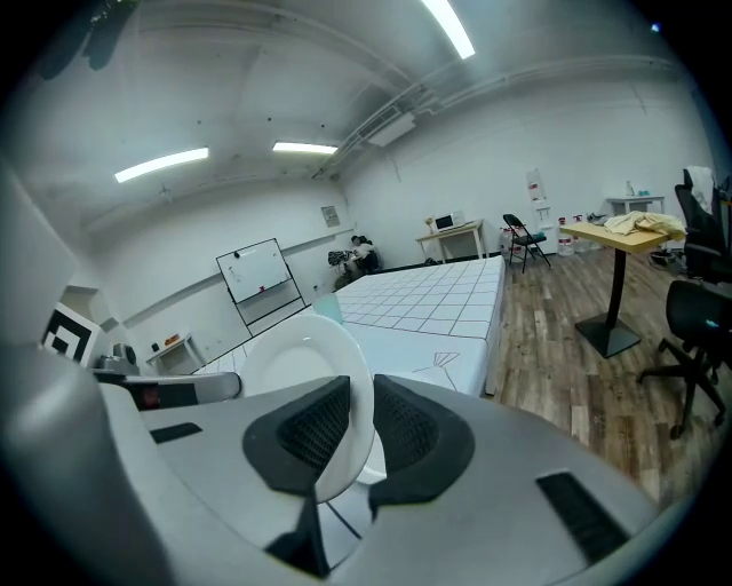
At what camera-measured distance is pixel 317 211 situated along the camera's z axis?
4.020m

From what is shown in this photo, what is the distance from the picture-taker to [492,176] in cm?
219.6

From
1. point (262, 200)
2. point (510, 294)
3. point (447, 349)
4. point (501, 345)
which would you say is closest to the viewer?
point (447, 349)

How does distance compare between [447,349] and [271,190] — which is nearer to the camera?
[447,349]

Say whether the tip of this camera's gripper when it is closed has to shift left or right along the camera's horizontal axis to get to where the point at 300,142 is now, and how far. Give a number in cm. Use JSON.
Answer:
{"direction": "left", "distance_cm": 97.0}

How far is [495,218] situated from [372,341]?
3.369 meters

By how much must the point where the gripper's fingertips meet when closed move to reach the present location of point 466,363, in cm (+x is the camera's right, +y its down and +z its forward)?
(15.8, 5.8, 11.3)

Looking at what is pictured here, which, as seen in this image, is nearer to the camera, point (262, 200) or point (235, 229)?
point (235, 229)

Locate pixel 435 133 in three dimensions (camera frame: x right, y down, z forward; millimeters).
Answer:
(1354, -2905, 2456)

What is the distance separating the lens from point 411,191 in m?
3.310

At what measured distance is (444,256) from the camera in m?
3.412

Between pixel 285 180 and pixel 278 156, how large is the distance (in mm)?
681

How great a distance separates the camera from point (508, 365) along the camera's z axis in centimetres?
85.2

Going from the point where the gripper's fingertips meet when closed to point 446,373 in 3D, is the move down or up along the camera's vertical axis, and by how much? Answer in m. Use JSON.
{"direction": "down", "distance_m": 0.069}

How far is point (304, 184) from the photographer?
3.790m

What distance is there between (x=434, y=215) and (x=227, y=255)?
13.107 feet

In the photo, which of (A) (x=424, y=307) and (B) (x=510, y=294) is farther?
(B) (x=510, y=294)

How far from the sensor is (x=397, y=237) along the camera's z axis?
399.6 centimetres

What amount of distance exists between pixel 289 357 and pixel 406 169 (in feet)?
13.347

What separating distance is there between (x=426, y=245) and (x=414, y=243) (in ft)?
0.966

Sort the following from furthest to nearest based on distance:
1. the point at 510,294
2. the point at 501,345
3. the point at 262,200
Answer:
1. the point at 262,200
2. the point at 510,294
3. the point at 501,345

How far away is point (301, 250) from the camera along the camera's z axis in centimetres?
378.7

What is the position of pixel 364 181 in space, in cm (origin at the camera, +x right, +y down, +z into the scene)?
(2.9, -267.9, 394.4)

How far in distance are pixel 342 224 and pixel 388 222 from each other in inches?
50.55

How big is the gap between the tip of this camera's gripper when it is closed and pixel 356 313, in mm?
470

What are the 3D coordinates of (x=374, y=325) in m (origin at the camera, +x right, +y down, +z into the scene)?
(0.030, 0.099, 0.444)

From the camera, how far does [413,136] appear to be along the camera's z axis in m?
2.738
